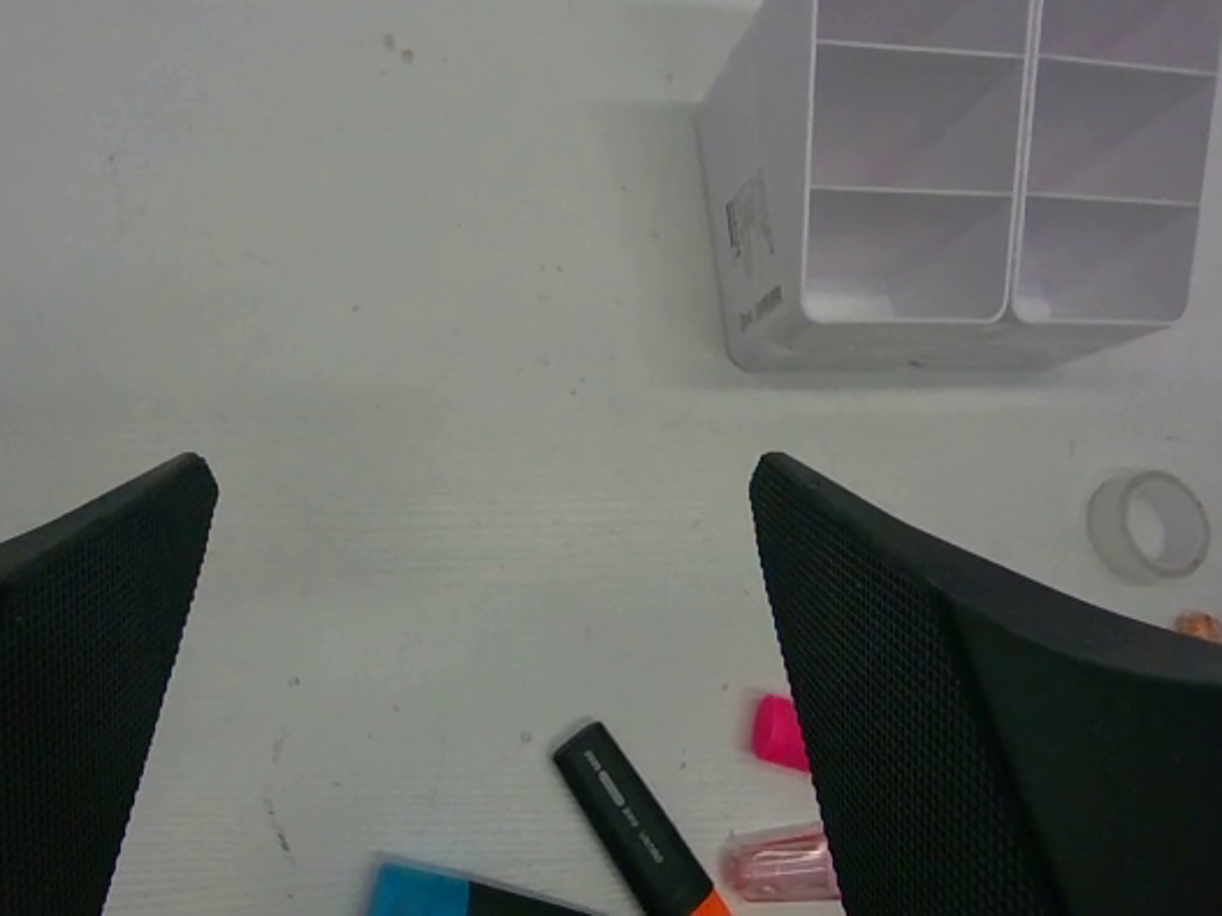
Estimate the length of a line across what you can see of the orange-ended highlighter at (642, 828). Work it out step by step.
Actual size ≈ 2.5 cm
Opposite edges: (608, 852), (664, 814)
Size in the image = √((664 - 608)² + (852 - 814)²) = 68 px
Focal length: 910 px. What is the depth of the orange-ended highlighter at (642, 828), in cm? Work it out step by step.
Depth = focal length · actual size / size in the image = 910 · 2.5 / 68 = 33.5 cm
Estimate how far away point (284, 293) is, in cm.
38.8
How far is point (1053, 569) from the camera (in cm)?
42.2
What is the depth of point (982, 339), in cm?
39.4
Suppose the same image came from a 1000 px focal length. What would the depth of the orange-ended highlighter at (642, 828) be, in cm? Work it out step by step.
Depth = focal length · actual size / size in the image = 1000 · 2.5 / 68 = 36.8 cm
